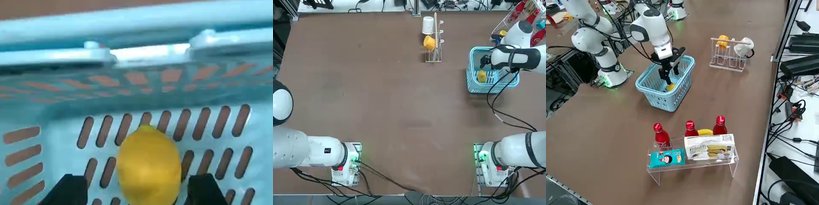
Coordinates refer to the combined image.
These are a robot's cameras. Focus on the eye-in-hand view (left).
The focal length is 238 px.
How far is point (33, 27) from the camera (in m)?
0.087
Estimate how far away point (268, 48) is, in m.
0.093
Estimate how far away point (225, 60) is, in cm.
10.6
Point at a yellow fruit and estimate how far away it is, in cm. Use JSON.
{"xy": [149, 169], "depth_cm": 21.1}
